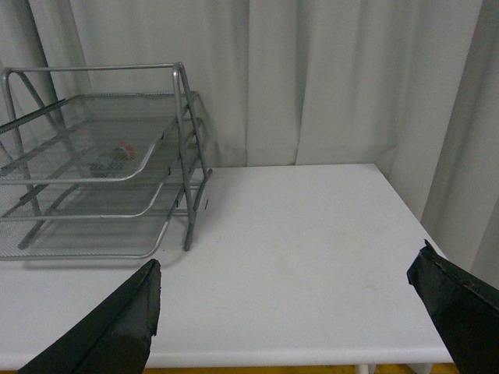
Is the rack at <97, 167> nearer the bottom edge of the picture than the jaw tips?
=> No.
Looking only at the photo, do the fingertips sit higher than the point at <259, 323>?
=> Yes.
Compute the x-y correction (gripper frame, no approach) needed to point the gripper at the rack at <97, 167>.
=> 22.6 centimeters left / 12.3 centimeters down.
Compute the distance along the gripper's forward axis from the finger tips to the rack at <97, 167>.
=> 32.1 centimeters.
